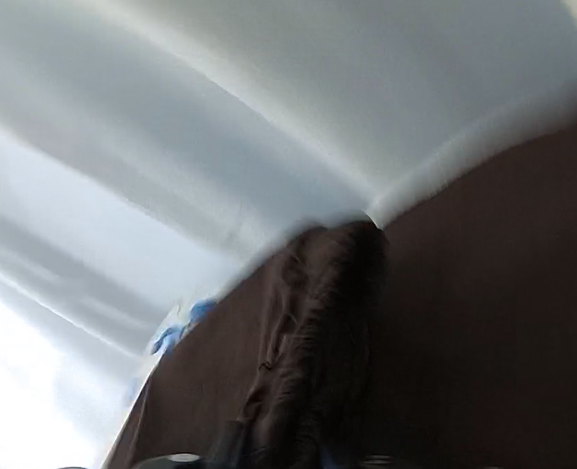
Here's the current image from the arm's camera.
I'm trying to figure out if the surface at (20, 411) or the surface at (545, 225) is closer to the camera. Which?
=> The surface at (545, 225).
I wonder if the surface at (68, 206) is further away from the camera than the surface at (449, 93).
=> Yep.
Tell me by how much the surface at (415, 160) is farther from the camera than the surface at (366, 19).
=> 2.6 in.
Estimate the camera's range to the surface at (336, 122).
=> 13.2 in.
